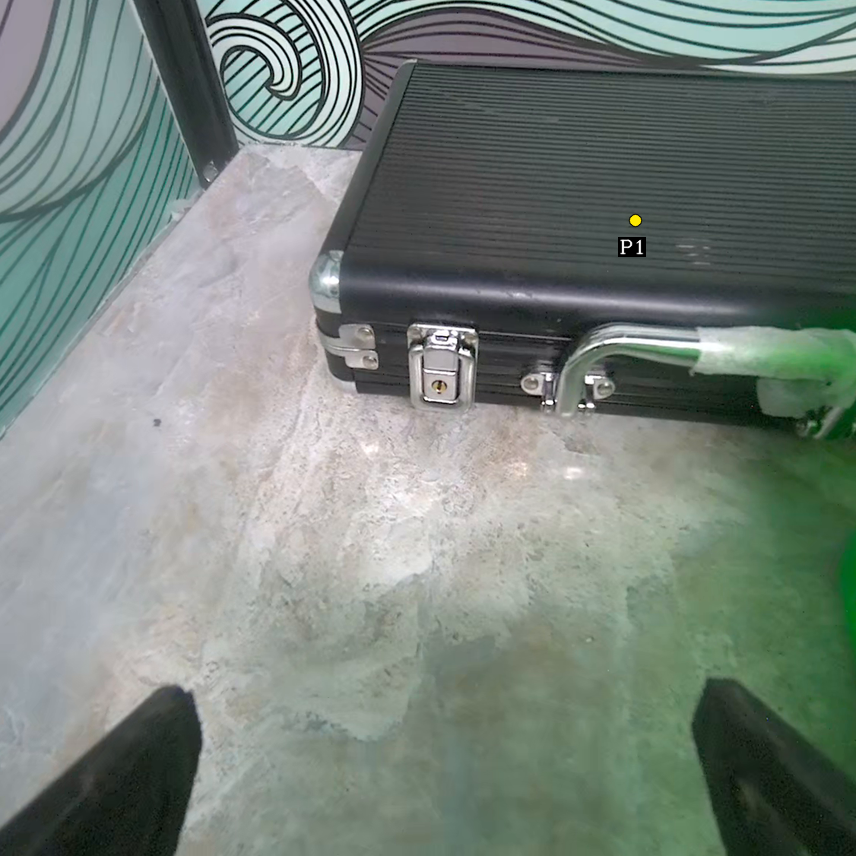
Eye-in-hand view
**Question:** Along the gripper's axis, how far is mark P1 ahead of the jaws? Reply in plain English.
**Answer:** Approx. 150 mm.

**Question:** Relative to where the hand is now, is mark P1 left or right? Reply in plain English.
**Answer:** From what I can see, right.

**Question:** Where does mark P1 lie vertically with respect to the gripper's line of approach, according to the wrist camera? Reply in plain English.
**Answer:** 58 mm up relative to the gripper axis.

